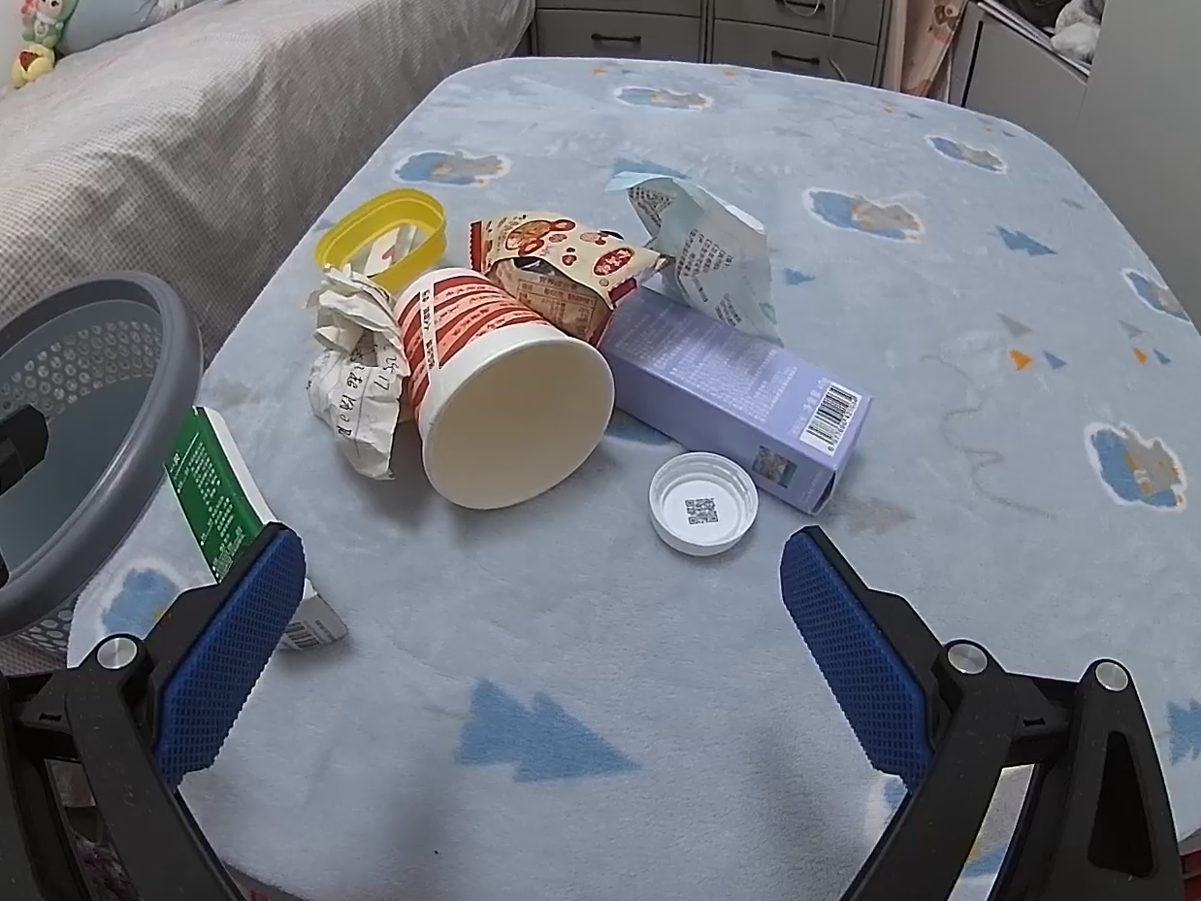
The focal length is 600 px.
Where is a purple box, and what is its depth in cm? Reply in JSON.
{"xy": [718, 389], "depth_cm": 21.6}
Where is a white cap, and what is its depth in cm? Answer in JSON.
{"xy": [701, 494], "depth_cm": 22.1}
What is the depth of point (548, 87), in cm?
52.7
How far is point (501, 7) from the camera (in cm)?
119.2
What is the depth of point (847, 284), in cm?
30.5
